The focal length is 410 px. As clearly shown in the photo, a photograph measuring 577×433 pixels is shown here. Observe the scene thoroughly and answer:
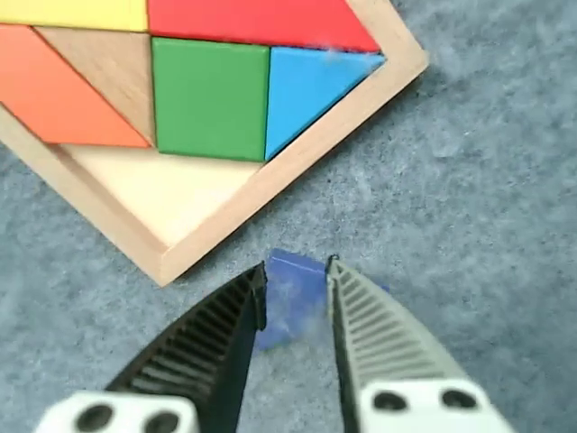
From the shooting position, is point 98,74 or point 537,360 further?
point 537,360

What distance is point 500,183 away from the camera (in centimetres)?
14.4

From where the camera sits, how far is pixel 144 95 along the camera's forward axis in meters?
0.129

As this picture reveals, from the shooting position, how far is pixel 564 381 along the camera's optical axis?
6.76 inches

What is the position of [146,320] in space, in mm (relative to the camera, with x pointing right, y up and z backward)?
(-59, -43, -170)

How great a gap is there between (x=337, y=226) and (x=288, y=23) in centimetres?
7.1

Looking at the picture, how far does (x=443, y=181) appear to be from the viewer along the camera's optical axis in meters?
0.145

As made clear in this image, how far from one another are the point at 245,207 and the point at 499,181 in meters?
0.090

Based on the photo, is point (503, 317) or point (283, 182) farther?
point (503, 317)

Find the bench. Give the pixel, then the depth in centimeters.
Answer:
[490, 180], 14.4 centimeters

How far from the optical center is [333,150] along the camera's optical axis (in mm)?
143

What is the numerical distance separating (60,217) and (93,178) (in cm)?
2.4

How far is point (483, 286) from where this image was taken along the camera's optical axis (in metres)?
0.159

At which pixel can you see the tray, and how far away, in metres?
[297, 155], 0.136 metres

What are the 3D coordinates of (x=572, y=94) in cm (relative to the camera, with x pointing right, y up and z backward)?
(9.3, 4.0, -13.3)

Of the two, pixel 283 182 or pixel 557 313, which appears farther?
pixel 557 313

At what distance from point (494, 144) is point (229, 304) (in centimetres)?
10.3

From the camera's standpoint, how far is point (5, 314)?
0.172 metres

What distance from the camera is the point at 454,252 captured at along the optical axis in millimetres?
154
